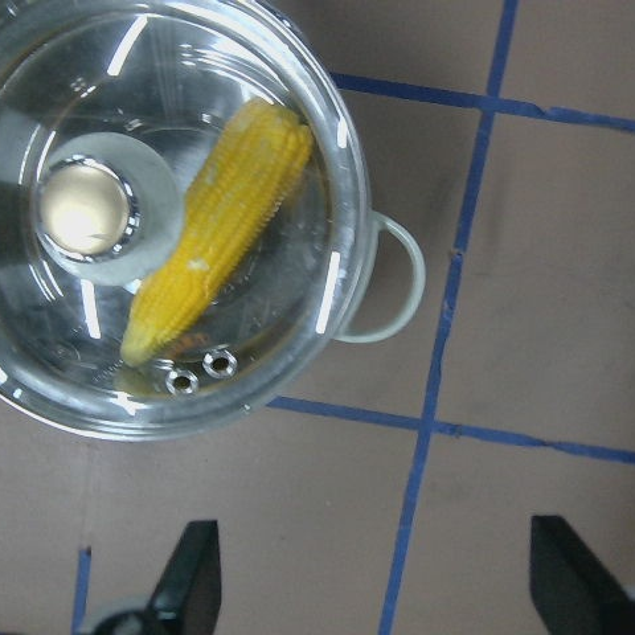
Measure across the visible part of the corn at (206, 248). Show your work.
True size: about 17.4 cm
Endpoints: (137, 365), (288, 110)
Size in the image = sqrt((288 - 137)^2 + (365 - 110)^2) = 296 px
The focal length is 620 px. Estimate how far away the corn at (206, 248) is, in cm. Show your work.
Depth = focal length * true size / size in the image = 620 * 17.4 / 296 = 36.4 cm
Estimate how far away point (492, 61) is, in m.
0.426
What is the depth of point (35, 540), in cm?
49.1
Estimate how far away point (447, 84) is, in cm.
42.9
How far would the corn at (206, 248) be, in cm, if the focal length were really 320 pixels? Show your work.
Depth = focal length * true size / size in the image = 320 * 17.4 / 296 = 18.8 cm
